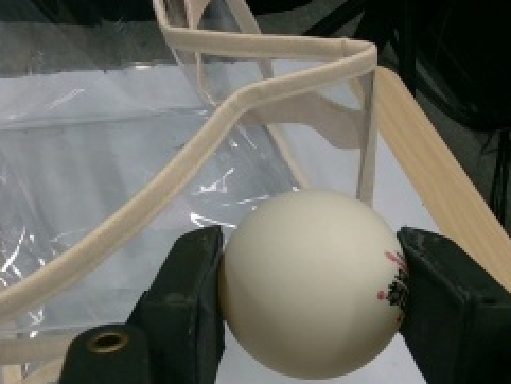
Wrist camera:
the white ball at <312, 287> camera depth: 3 inches
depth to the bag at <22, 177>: 13 inches
